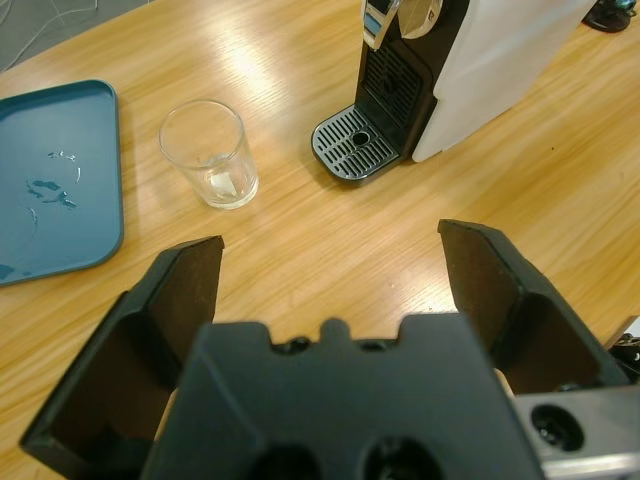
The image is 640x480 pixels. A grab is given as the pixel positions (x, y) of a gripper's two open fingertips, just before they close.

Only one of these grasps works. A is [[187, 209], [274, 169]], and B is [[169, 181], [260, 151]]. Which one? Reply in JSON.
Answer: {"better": "B", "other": "slips"}

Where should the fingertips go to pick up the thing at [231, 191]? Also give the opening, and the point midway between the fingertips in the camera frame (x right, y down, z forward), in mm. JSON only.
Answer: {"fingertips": [[162, 165], [251, 128]], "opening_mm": 90, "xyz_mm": [-113, -107, 283]}

